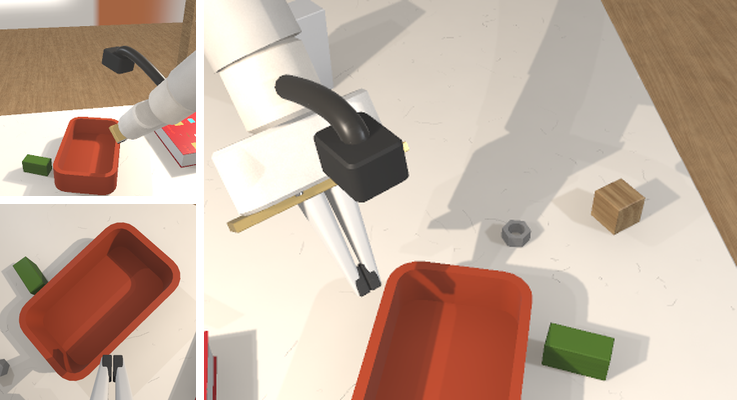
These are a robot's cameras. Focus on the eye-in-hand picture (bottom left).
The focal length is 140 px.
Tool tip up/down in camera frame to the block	Up.
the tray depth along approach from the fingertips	8.4 centimetres.
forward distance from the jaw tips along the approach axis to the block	8.7 centimetres.
